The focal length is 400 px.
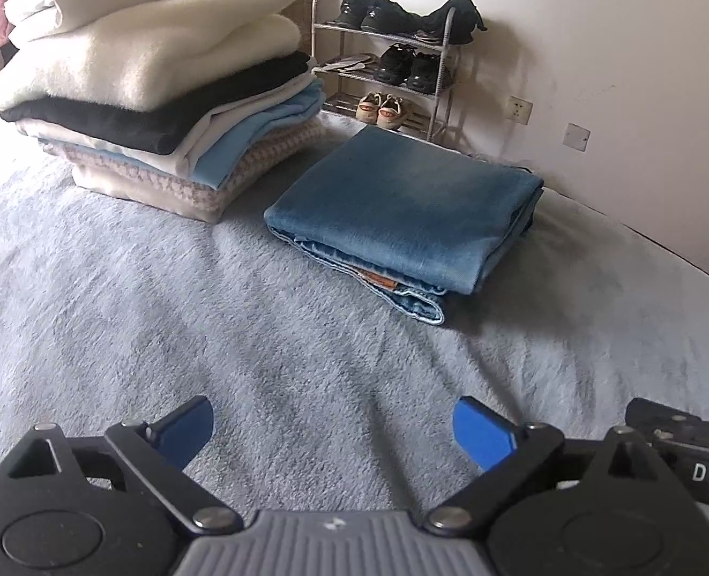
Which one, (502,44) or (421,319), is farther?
(502,44)

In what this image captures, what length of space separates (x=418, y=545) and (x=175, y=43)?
322 mm

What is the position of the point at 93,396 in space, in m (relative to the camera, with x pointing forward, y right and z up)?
(0.230, -0.183, -0.074)

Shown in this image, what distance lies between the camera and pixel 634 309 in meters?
0.347

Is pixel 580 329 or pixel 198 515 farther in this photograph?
pixel 580 329

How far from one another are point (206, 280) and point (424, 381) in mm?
190

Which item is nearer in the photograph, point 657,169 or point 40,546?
point 40,546

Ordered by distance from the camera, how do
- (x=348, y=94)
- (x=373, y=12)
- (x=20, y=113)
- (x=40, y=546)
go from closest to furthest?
1. (x=40, y=546)
2. (x=20, y=113)
3. (x=373, y=12)
4. (x=348, y=94)

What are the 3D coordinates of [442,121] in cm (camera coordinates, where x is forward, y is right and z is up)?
(138.2, 33.4, 62.2)

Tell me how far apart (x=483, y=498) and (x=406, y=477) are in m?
0.175

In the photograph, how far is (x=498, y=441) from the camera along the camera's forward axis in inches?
4.39

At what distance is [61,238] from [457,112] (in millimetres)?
1376

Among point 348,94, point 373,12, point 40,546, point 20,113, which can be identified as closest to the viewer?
point 40,546

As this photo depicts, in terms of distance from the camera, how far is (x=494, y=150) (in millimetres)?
1403

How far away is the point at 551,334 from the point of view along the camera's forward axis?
12.37 inches

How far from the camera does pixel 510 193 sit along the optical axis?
0.367 meters

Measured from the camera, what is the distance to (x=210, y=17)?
25.7 centimetres

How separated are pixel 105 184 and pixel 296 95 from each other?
0.747 ft

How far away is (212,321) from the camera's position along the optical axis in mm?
288

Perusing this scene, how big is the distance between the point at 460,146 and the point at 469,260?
1.308m

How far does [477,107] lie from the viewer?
51.64 inches

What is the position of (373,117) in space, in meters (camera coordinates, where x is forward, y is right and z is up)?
(1.311, 0.070, 0.598)

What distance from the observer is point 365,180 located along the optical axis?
1.193ft
